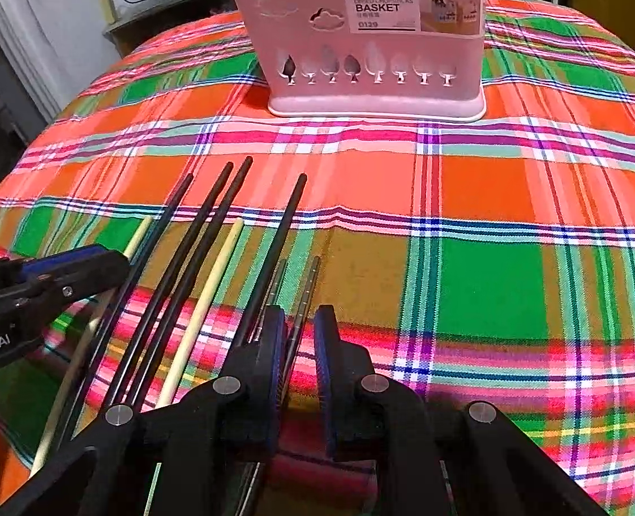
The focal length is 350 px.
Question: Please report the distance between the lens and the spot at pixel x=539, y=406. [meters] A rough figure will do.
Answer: 0.09 meters

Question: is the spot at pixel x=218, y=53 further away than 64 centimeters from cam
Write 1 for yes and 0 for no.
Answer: 0

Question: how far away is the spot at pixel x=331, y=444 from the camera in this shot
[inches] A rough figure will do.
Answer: 3 inches

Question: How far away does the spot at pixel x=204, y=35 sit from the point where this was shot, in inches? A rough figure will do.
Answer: 16 inches

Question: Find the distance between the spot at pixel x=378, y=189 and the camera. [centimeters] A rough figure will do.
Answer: 16 centimeters

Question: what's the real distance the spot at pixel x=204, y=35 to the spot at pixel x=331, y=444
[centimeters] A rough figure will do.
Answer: 52 centimeters

